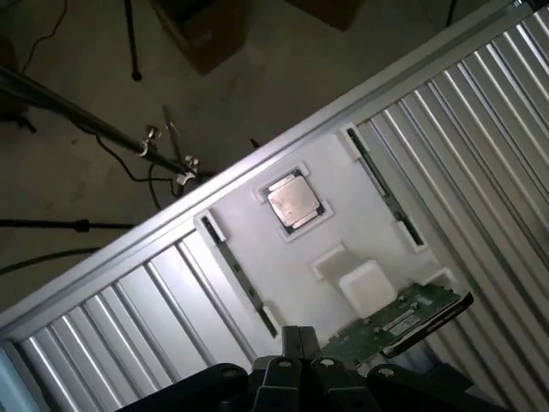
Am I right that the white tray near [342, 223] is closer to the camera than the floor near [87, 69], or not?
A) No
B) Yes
B
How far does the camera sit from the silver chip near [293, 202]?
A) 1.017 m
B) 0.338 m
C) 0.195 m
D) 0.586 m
B
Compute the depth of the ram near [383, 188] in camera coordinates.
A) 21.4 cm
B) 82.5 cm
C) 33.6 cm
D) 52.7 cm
C
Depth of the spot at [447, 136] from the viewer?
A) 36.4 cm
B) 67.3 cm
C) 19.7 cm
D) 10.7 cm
A
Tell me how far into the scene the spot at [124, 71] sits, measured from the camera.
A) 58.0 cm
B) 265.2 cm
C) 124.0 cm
C
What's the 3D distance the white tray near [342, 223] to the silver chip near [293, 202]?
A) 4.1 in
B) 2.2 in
B
